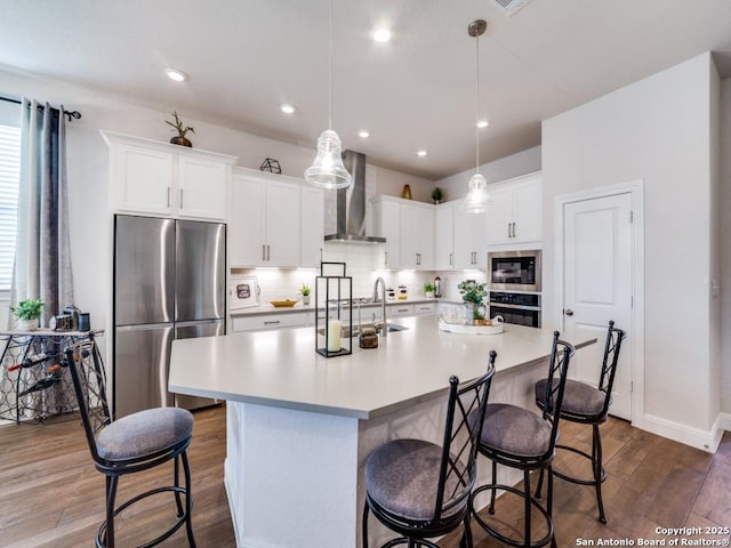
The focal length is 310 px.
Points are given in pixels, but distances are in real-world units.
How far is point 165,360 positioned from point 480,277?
422cm

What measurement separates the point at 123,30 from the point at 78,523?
313cm

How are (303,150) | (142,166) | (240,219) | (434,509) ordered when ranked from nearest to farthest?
(434,509) < (142,166) < (240,219) < (303,150)

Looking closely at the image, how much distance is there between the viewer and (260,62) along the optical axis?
2521mm

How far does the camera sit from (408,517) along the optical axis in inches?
38.4

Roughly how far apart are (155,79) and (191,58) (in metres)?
0.56

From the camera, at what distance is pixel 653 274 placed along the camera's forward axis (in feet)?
8.61

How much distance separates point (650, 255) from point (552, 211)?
964 millimetres

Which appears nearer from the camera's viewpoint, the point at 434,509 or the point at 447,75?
the point at 434,509

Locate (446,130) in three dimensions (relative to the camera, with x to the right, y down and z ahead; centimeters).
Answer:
(98, -174, 372)

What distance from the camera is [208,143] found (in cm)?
360

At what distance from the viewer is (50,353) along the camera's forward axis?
108 inches

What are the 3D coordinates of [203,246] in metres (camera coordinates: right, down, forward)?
(-1.62, -0.28, 3.08)

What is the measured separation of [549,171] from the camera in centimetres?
336

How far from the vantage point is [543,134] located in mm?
3426

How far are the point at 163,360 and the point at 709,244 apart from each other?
4698 millimetres

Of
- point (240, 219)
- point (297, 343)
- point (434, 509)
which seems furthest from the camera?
point (240, 219)

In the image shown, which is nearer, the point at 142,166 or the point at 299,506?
the point at 299,506

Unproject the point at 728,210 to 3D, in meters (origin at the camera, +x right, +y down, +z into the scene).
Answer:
(3.12, -0.55, 2.64)

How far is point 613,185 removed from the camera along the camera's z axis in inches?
113

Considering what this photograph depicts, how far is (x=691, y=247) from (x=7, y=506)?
4931 mm

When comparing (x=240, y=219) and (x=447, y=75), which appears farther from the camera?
(x=240, y=219)

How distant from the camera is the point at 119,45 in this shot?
2336 mm
